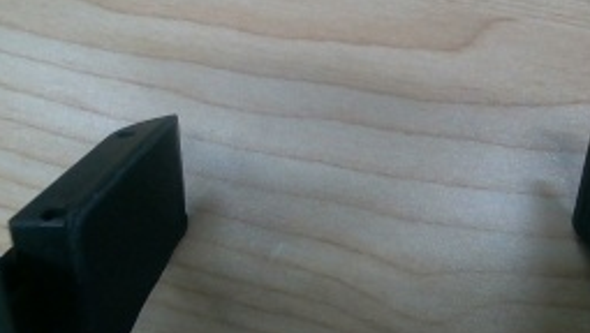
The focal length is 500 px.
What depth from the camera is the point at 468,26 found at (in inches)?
5.39

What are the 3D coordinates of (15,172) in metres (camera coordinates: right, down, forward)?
(-0.077, 0.001, 0.144)

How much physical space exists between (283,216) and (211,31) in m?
0.057

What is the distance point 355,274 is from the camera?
12.8 centimetres

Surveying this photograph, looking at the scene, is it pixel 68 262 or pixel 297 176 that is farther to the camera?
pixel 297 176

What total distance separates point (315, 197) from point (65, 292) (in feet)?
0.235

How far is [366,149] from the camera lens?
133 mm

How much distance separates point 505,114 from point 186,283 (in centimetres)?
9.4

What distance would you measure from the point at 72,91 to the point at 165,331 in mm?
71

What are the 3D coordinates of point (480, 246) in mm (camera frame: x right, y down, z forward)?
(47, 20, 126)

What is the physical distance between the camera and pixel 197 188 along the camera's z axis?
137 mm

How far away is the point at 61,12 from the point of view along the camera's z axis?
152mm

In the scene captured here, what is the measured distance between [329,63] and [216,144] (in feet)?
0.126

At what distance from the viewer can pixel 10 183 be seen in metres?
0.143

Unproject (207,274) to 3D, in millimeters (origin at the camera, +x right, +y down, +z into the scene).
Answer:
(-22, 27, 132)

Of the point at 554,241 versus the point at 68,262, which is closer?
the point at 68,262

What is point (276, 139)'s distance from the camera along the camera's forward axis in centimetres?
13.7

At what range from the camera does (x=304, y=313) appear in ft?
0.419

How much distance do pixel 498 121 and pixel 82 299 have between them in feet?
0.349

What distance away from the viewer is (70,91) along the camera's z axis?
0.480ft

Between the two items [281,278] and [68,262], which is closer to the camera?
[68,262]
